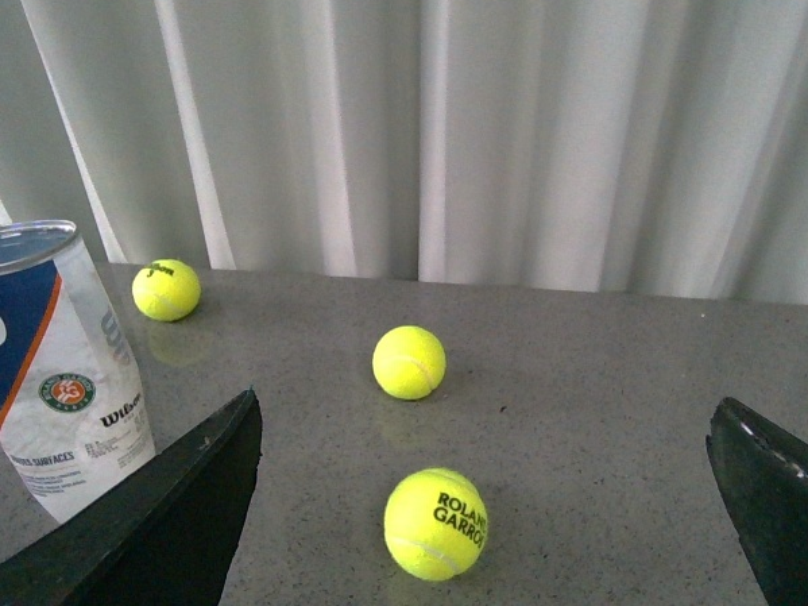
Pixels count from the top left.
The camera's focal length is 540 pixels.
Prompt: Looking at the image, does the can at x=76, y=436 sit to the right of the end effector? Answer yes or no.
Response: No.

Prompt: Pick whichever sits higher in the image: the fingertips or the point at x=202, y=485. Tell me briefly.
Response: The fingertips are higher in the image.

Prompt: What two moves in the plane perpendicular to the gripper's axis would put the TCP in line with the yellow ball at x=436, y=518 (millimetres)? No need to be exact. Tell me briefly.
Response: You'd move 6 mm left and 217 mm down.

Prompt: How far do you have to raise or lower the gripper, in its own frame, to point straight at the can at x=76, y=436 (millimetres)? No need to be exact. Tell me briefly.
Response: It's 157 mm down in the gripper's frame.

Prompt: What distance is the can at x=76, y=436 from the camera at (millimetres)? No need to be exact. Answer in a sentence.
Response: Relative to the camera, the can at x=76, y=436 sits at a depth of 305 mm.

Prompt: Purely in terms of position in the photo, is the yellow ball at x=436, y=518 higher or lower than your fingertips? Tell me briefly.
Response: The yellow ball at x=436, y=518 is lower in the photo.

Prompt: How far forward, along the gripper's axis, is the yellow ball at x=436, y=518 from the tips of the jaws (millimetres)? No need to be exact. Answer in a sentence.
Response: The axial distance from the jaws to the yellow ball at x=436, y=518 is 138 mm.

